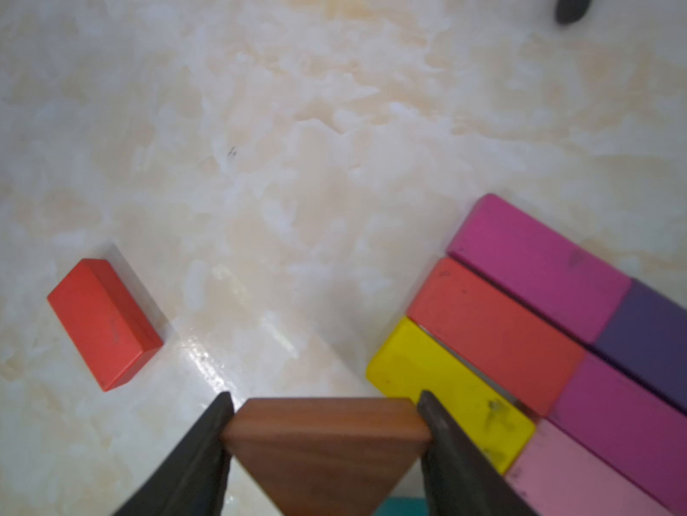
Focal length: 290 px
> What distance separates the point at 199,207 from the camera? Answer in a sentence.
The image puts the point at 199,207 at a depth of 6.0 inches.
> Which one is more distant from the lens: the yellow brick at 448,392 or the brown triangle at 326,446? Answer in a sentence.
In terms of distance to the camera, between the yellow brick at 448,392 and the brown triangle at 326,446 the larger belongs to the yellow brick.
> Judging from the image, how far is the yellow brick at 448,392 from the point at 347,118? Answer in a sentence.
Going straight from the yellow brick at 448,392 to the point at 347,118 covers 5.0 inches.
